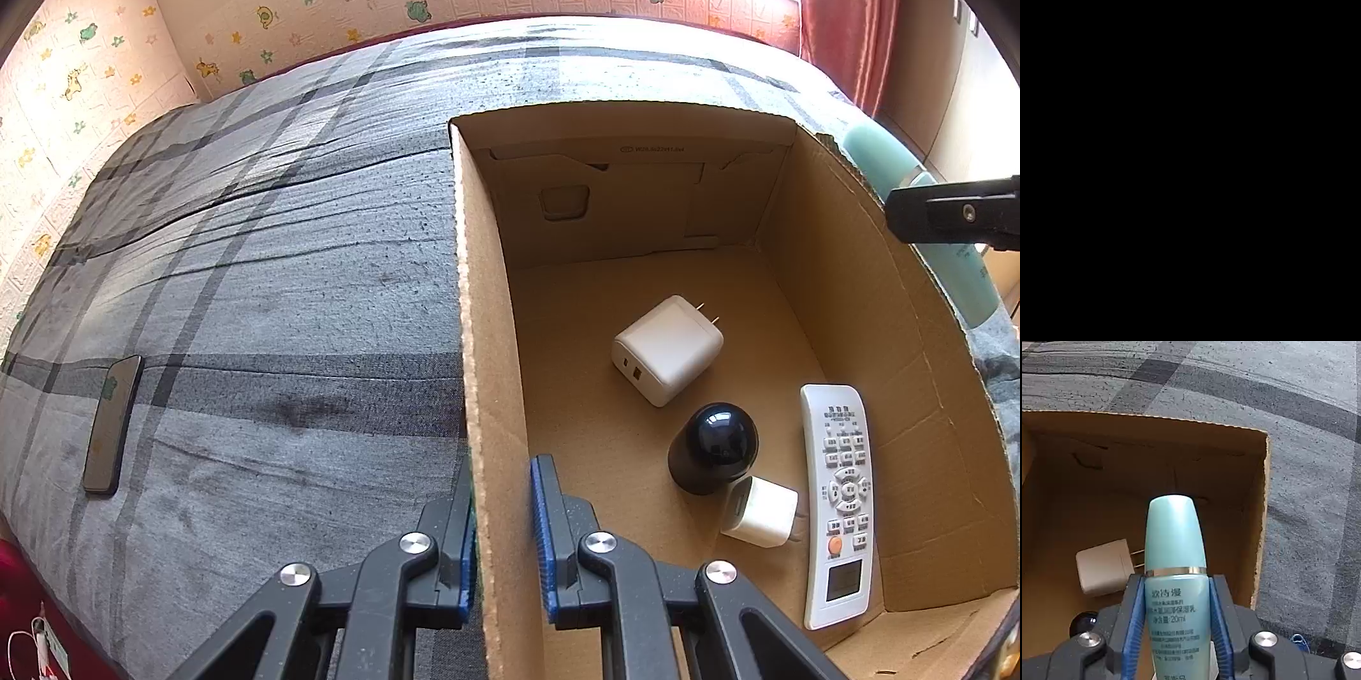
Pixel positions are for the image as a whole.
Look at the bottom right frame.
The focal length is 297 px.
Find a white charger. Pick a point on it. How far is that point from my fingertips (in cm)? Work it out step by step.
Where the fingertips would meet: pixel (1179, 588), depth ≈ 12.9 cm
White charger: pixel (1104, 570), depth ≈ 24.5 cm
Ahead = object depth - fingertip depth = 24.5 - 12.9 = 11.6 cm
Right of the fingertips ≈ -6.4 cm
Down from the fingertips ≈ 1.8 cm
Straight-line distance = √(ahead² + right² + down²) = √(11.6² + (-6.4)² + 1.8²) = 13.4 cm
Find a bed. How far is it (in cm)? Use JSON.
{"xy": [1351, 414], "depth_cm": 34.3}
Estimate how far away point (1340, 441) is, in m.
0.325
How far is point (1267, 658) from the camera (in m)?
0.072
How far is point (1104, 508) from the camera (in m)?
0.300
